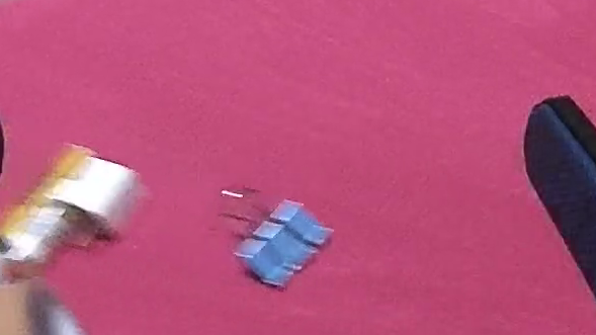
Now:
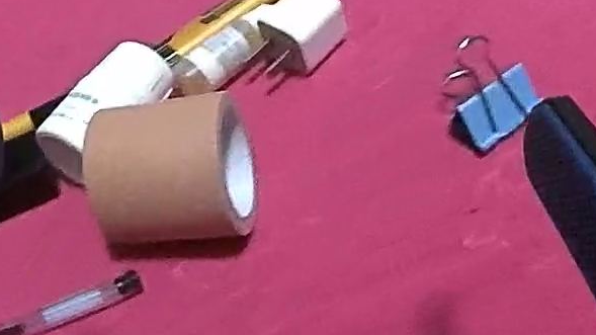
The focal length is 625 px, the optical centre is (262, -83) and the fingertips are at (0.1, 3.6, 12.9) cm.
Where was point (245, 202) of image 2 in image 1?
out of view
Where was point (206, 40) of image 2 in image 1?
[28, 225]
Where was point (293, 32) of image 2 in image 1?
[91, 209]
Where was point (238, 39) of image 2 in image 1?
[55, 219]
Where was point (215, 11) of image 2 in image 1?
[32, 195]
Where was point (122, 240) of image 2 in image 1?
out of view
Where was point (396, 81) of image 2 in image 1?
[194, 234]
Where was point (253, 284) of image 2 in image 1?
out of view
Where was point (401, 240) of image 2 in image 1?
out of view
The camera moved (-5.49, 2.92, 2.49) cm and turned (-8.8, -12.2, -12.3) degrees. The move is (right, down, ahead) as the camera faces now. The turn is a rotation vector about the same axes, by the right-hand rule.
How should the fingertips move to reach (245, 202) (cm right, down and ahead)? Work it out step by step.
Match in image 1: out of view, so can't triangulate
Depth by eye ≈ 20.9 cm
Right of the camera ≈ -0.6 cm
Down from the camera ≈ 10.3 cm
From the fingertips = (right, down, depth) − fingertips = (-0.6, 10.3, 20.9) − (0.1, 3.6, 12.9) = (-0.7, 6.7, 8.0) cm
Would the fingertips close on that exact spot? no
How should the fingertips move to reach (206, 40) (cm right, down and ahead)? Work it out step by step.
Match in image 1: (28, 225)
Lens distortion: too large to triangulate
Depth by eye ≈ 27.8 cm
Right of the camera = (x − centre x) × depth / focal length = (206 − 262) × 27.8 / 625 = -2.5 cm
Down from the camera = (y − centre y) × depth / focal length = (40 − (-83)) × 27.8 / 625 = 5.5 cm
From the fingertips = (right, down, depth) − fingertips = (-2.5, 5.5, 27.8) − (0.1, 3.6, 12.9) = (-2.6, 1.9, 14.9) cm
Would the fingertips close on that exact spot? no
